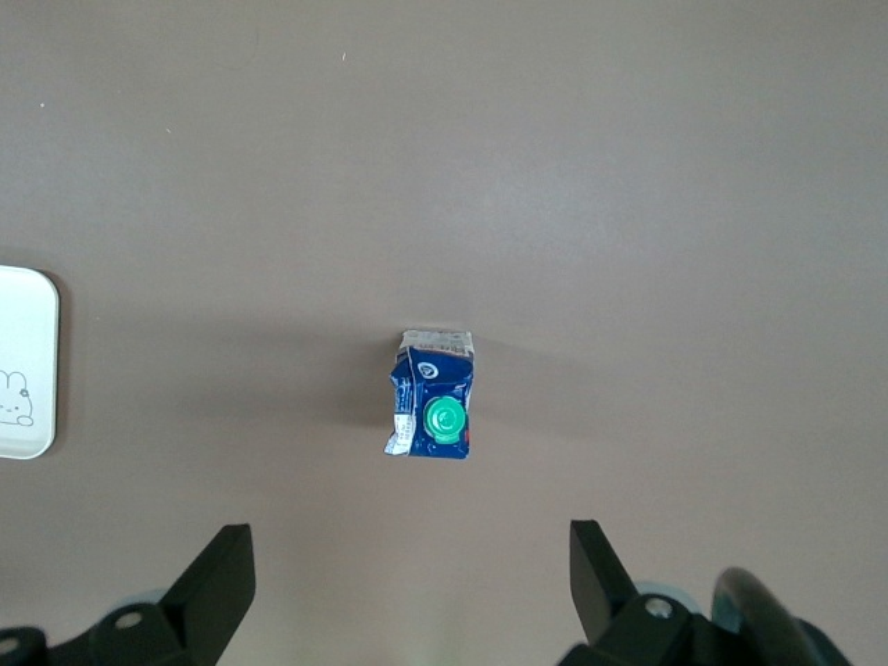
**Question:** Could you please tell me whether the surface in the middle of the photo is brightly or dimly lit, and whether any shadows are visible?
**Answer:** Moderately lit, with soft shadows

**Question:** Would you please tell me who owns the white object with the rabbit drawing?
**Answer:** Sorry, the photo can't show that.

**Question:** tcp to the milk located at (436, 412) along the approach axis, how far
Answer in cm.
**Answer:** Around 24.6 centimeters

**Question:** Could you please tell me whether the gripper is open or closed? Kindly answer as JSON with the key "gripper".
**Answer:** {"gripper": "open"}

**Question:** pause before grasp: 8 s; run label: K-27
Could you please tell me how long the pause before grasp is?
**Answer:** 8 seconds

